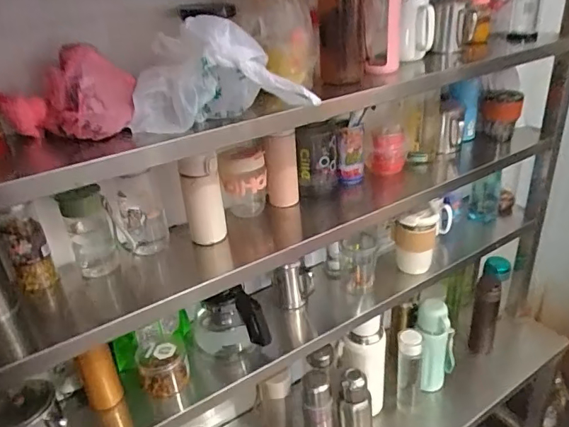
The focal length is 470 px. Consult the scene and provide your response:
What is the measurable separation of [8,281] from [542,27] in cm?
117.0

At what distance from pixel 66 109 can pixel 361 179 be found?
2.001 feet

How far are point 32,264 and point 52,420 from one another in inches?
9.59

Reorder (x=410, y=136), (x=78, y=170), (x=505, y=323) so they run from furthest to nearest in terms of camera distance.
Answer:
(x=505, y=323) → (x=410, y=136) → (x=78, y=170)

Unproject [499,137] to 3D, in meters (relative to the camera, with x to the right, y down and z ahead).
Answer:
(0.518, -0.183, 1.122)

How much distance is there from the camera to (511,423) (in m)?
1.561

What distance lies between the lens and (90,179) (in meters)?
0.558

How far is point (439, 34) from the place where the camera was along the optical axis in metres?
0.946

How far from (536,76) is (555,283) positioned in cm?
94.8

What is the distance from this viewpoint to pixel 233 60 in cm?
57.5

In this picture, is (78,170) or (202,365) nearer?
(78,170)

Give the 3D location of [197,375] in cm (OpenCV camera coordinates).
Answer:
(-15.7, 29.1, 84.0)

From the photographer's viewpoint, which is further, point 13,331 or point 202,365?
point 202,365

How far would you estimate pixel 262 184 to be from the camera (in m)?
0.846

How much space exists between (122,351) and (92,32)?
537mm

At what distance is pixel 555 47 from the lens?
1.024 meters

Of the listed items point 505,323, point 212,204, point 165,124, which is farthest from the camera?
point 505,323

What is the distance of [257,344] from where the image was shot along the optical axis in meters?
0.907

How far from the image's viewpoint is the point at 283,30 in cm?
68.8

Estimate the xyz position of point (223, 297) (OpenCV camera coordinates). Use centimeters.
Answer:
(-10.9, 15.1, 83.8)

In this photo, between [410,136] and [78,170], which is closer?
[78,170]

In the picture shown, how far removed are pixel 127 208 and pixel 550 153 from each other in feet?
3.348

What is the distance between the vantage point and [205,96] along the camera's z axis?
605 mm
